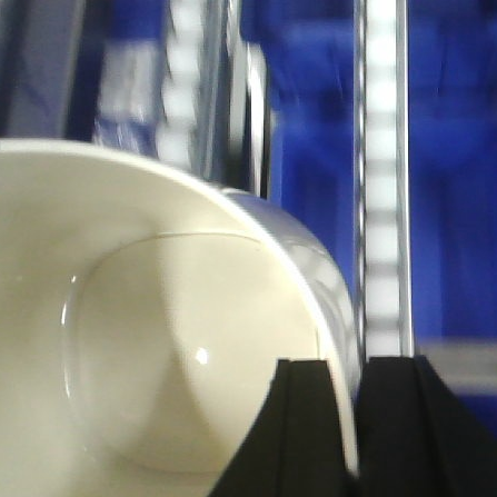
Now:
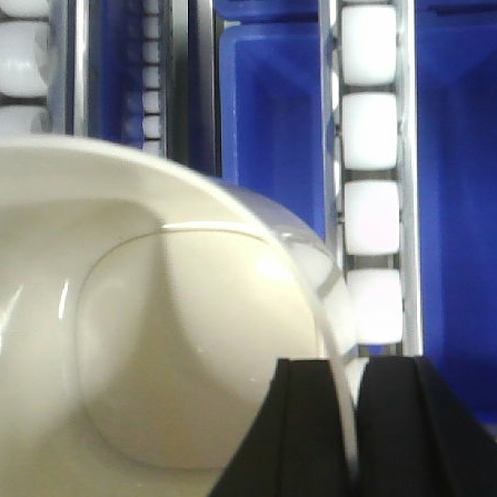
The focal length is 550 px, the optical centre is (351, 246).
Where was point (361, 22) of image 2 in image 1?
[378, 102]
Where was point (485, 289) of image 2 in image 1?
[478, 338]
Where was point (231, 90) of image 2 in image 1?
[278, 170]
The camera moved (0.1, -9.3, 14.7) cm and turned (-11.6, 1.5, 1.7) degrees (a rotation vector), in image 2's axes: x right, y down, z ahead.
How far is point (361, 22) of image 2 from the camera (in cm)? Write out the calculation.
Match in image 1: (378, 102)
Lens distortion: small
Without the rotation = (378, 102) rotated by (11.6, -1.5, -1.7) degrees = (359, -26)
Parallax in y = -26 − 22 = -48 px
Pixels from centre = -26 − 246 = -272 px
Depth = (focal length × move down − pixels from centre × move ahead) / parallax = (550 × (-9.3) − (-272) × 14.7) / (-48) = (-5115 − (-3998.4)) / (-48) = -1116.6 / (-48) = 23.3 cm
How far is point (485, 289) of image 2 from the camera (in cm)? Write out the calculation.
Match in image 1: (478, 338)
Lens distortion: small
Without the rotation = (478, 338) rotated by (11.6, -1.5, -1.7) degrees = (462, 222)
Parallax in y = 222 − 289 = -67 px
Pixels from centre = 222 − 246 = -24 px
Depth = (focal length × move down − pixels from centre × move ahead) / parallax = (550 × (-9.3) − (-24) × 14.7) / (-67) = (-5115 − (-352.8)) / (-67) = -4762.2 / (-67) = 71.1 cm
